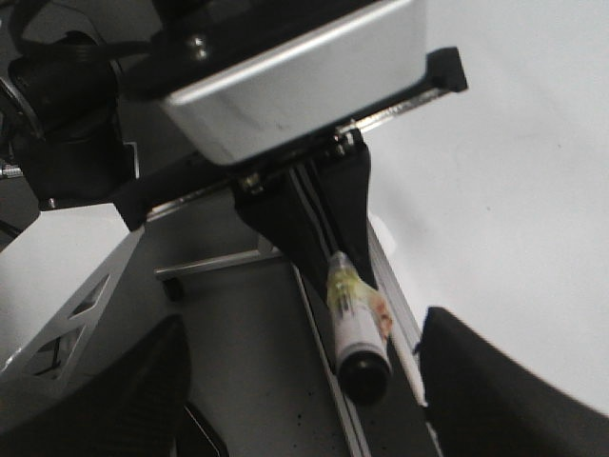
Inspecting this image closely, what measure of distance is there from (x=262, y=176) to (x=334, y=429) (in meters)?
1.03

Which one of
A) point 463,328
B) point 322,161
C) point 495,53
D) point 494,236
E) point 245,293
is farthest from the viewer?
point 245,293

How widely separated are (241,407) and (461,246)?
93.0 cm

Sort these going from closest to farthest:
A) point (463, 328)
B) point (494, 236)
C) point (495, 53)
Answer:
point (463, 328), point (494, 236), point (495, 53)

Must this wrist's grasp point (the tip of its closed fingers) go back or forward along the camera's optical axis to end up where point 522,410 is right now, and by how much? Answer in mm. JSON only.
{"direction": "back", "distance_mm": 46}

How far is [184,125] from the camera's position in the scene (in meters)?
0.11

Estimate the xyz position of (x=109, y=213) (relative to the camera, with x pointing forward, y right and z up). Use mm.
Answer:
(479, -203, 5)

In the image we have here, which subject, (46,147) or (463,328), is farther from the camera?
(46,147)

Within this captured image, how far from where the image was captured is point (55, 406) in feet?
0.25

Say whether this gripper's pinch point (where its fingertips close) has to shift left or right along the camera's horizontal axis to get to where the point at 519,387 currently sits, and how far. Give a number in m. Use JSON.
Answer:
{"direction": "right", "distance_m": 0.034}

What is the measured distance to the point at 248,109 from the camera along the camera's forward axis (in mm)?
106

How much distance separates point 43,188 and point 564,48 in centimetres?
45.5

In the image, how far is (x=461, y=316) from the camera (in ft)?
1.00

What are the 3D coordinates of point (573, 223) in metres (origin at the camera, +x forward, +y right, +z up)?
(0.287, 0.162, -0.003)

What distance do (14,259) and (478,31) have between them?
0.47 metres

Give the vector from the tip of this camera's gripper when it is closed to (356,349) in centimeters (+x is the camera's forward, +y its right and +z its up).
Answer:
(1.4, 1.3, -0.5)

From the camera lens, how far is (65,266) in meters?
0.47

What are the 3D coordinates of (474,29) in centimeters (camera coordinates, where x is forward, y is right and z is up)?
(37.3, 13.2, 15.0)

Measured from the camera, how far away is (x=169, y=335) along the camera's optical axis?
0.324 feet

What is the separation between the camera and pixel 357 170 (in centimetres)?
19.0

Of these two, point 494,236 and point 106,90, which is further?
point 106,90

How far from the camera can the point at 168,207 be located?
20.2cm

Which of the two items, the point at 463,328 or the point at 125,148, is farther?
the point at 125,148

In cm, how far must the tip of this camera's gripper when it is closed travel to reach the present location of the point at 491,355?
4.4

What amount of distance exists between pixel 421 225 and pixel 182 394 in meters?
0.26

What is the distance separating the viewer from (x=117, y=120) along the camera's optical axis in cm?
44.4

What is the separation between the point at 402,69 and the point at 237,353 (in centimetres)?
115.5
